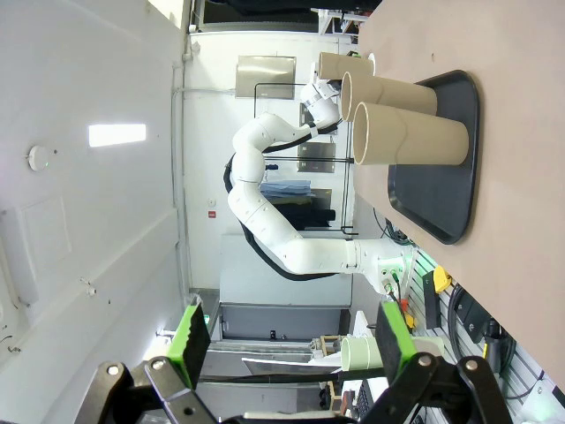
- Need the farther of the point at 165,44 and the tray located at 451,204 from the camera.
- I'd go with the point at 165,44.
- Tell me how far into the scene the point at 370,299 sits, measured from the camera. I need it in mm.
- 3742mm.
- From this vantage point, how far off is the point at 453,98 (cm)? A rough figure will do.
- The point at 453,98 sits about 43cm away.
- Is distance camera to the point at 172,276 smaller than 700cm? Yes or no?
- yes
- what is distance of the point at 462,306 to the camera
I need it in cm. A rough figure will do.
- About 61cm.
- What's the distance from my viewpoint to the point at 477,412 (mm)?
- Roughly 75mm from the viewpoint.
